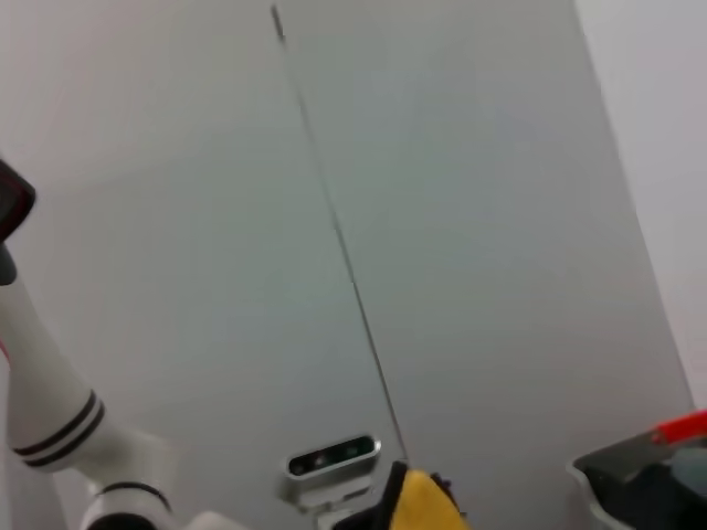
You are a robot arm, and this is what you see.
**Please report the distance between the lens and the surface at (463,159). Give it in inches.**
35.7 in

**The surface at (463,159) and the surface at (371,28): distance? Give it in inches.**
8.5 in

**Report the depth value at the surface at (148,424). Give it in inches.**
31.1 in

